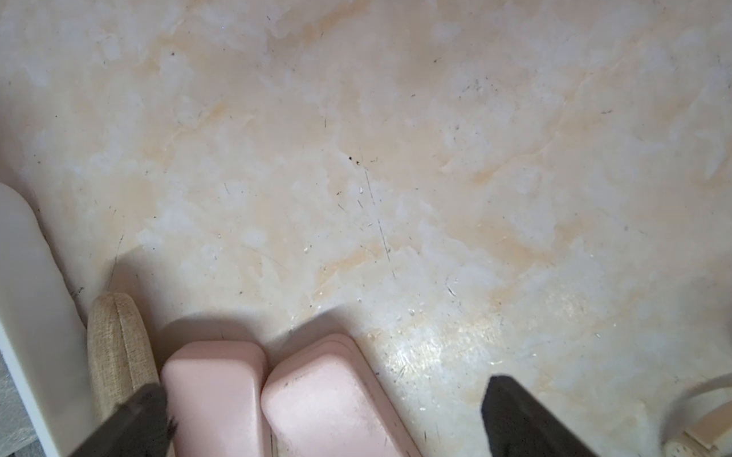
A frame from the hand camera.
Give me the range from the camera to the spot at pixel x=666, y=408.
=> 26 cm.
I'd like the distance from the camera to the spot at pixel x=126, y=358.
=> 23 cm.
Tell me how far into the scene the spot at pixel x=145, y=371 sits, measured from the camera.
=> 24 cm.
Estimate the camera's range to the spot at pixel x=631, y=106.
=> 24 cm.
What distance separates the spot at pixel x=281, y=305 from the camera?
=> 27 cm.
In this picture, how far from the camera is the spot at pixel x=20, y=77?
=> 26 cm.
camera to the spot at pixel x=468, y=62 distance pls
=> 24 cm.
Could you work out the distance between the spot at pixel x=20, y=77 and the spot at pixel x=666, y=408?
=> 49 cm.
